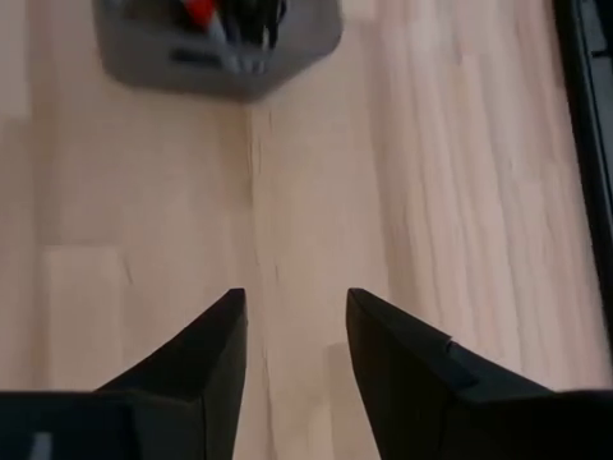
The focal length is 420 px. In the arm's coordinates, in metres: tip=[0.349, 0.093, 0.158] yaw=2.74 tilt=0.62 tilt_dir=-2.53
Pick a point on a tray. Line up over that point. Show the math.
Tray: pixel (144, 51)
Going straight down, the gripper lands at: (187, 299)
Error right in the picture ≈ -0.038 m
Error up in the picture ≈ 0.136 m
Picture right, in the arm's axes = (cos(yaw), sin(yaw)) = (cos(2.74), sin(2.74)) = (-0.920, 0.391)
Picture up, in the arm's axes = (-sin(yaw), cos(yaw)) = (-0.391, -0.920)
Move = error right × picture right + error up × picture up = -0.038 × (-0.920, 0.391) + 0.136 × (-0.391, -0.920) = (-0.018, -0.140) m
New position = tip + move = (0.349, 0.093) + (-0.018, -0.140) = (0.331, -0.047) m
Length of the move = √((-0.018)² + (-0.140)²) = 0.141 m
Lined up to begin with (within 0.02 m)? 0.141 ≥ 0.02, so no
